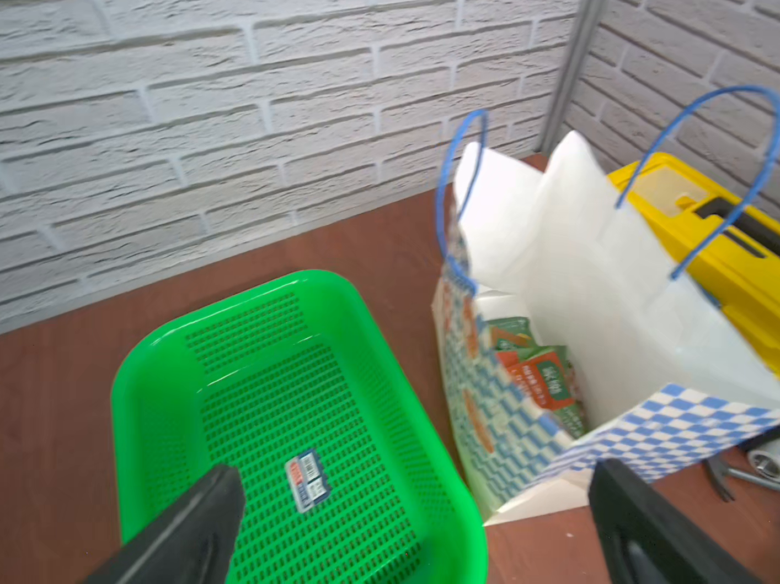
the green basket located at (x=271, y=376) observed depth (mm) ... 476
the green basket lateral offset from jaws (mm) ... left: 192
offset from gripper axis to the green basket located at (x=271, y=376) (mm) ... left: 192, down: 251
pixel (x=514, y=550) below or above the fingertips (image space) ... below
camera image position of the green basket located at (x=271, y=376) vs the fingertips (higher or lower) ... higher
